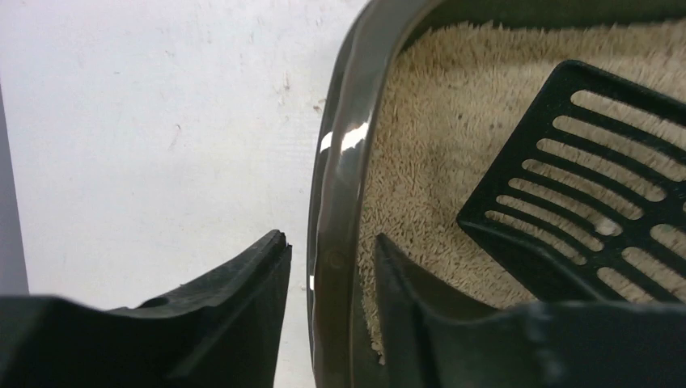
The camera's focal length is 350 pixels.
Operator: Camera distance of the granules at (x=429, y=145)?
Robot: ~21.1 cm
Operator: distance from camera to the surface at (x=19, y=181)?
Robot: ~33.0 cm
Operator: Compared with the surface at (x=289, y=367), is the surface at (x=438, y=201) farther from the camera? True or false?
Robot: false
